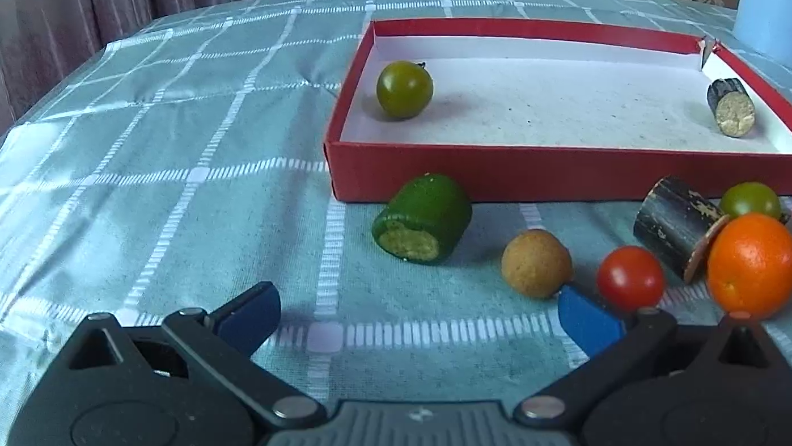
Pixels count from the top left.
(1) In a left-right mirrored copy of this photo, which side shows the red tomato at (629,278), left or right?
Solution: Left.
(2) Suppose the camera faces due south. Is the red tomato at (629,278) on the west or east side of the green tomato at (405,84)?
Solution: West.
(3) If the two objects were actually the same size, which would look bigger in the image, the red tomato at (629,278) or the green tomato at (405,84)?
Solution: The red tomato.
